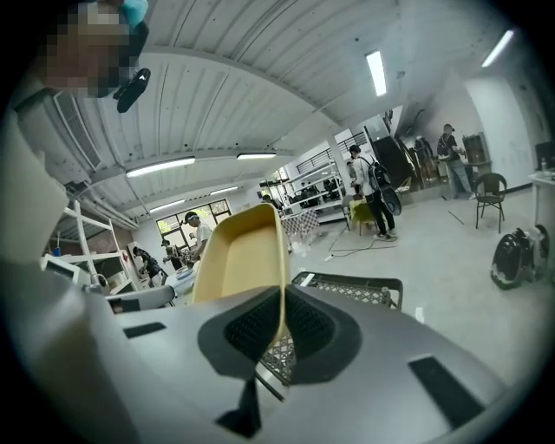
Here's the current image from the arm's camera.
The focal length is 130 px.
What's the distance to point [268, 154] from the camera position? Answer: Around 10.7 ft.
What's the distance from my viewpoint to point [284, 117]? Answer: About 7.8 ft from the camera.
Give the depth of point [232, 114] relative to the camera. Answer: I'd estimate 5.9 ft.
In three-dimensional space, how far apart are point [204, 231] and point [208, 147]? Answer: Approximately 6.4 ft.
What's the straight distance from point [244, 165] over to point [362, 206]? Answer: Close to 12.3 ft.
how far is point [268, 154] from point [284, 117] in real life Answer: It's about 3.5 ft.
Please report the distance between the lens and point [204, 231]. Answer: Estimated at 5.3 ft.
